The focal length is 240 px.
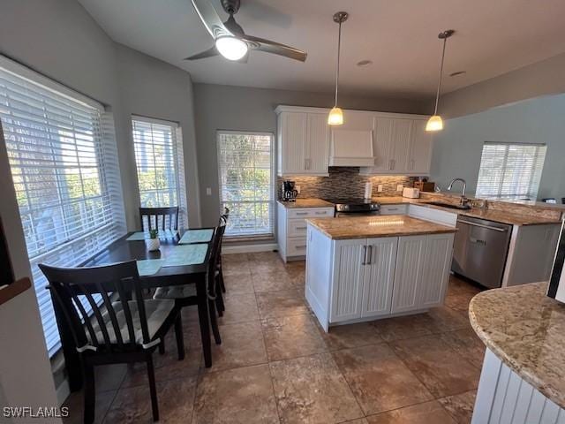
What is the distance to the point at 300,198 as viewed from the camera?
13.6ft

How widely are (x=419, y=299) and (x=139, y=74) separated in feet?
12.4

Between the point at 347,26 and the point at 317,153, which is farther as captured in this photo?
the point at 317,153

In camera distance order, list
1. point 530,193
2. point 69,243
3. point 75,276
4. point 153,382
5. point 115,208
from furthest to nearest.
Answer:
1. point 530,193
2. point 115,208
3. point 69,243
4. point 153,382
5. point 75,276

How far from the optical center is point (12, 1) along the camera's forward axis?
134cm

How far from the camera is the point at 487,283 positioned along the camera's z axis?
283 cm

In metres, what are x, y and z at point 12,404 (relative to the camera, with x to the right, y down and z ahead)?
(-0.96, 0.69, 0.85)

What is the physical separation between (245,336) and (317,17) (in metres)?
2.83

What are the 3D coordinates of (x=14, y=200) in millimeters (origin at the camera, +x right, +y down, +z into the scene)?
(-1073, -48, 950)

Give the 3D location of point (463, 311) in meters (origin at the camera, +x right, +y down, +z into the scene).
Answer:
(1.91, 1.05, 2.50)

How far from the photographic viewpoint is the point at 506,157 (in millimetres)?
4500

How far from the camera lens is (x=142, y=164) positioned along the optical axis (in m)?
2.80

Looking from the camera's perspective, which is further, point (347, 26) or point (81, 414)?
point (347, 26)

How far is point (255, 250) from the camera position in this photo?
418 centimetres

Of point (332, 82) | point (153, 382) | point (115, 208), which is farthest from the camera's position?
point (332, 82)

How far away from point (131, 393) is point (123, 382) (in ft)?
0.48

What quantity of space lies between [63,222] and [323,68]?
3.14 meters

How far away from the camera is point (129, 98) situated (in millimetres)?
2588

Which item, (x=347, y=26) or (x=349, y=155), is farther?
(x=349, y=155)

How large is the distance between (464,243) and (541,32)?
7.29ft

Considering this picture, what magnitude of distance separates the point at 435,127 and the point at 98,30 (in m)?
3.35

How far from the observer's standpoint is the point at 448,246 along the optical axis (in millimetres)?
2168

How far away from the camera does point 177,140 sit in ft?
10.3
